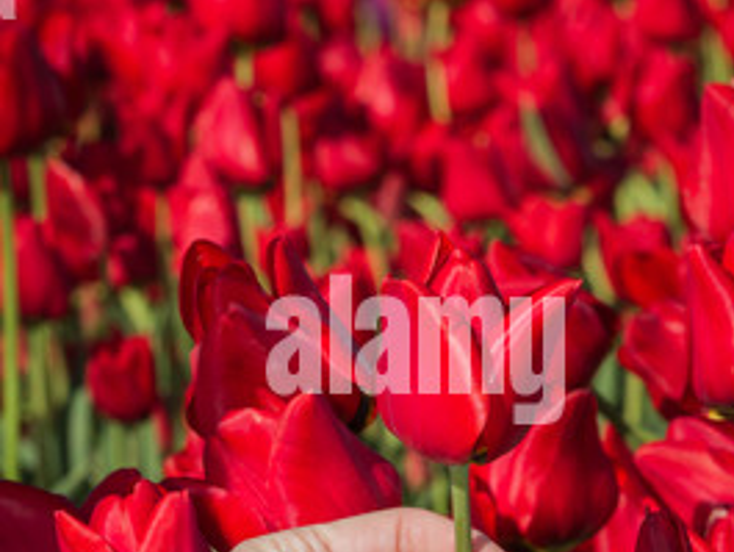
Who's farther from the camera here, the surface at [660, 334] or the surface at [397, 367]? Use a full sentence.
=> For the surface at [660, 334] versus the surface at [397, 367], the deeper object is the surface at [660, 334].
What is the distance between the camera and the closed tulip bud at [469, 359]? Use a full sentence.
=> Relative to the camera, the closed tulip bud at [469, 359] sits at a depth of 92.0 cm.
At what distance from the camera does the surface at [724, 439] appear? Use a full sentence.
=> From where the picture was taken, the surface at [724, 439] is about 114.8 cm away.
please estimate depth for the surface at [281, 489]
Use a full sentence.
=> The surface at [281, 489] appears at a camera distance of 100.1 cm.
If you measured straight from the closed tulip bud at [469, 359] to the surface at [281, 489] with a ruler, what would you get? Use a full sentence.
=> The vector from the closed tulip bud at [469, 359] to the surface at [281, 489] has a length of 11.3 cm.
